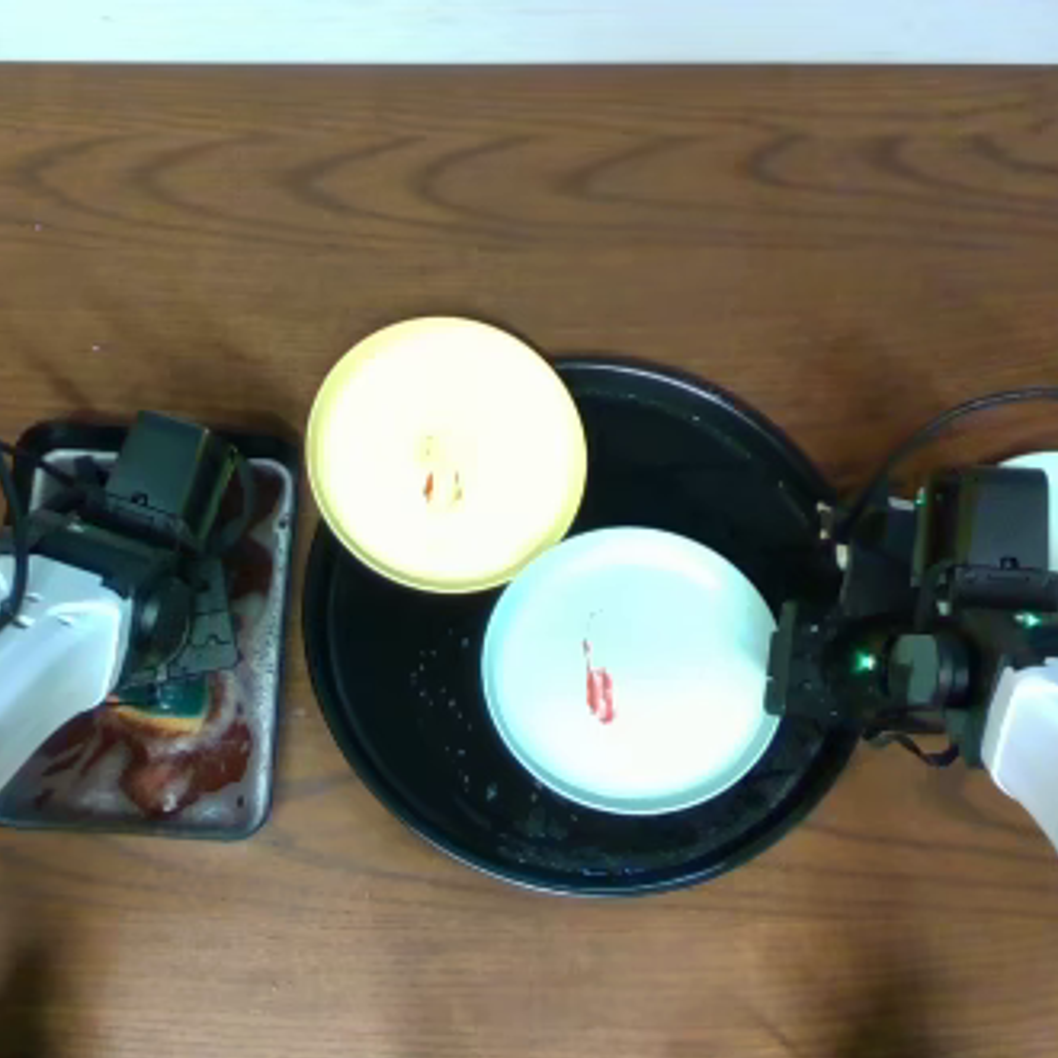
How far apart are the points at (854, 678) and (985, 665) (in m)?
0.150
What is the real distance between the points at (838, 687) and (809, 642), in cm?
2.8
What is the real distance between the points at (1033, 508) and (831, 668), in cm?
14.4
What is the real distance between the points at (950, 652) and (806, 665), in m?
0.157
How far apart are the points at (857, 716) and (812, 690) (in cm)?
3.1
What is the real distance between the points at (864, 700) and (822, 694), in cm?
3.1
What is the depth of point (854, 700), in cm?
78.0
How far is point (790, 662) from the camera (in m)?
0.795
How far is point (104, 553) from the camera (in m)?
0.648
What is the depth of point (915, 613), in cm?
76.2
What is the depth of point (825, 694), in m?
0.799
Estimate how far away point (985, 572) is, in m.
0.686
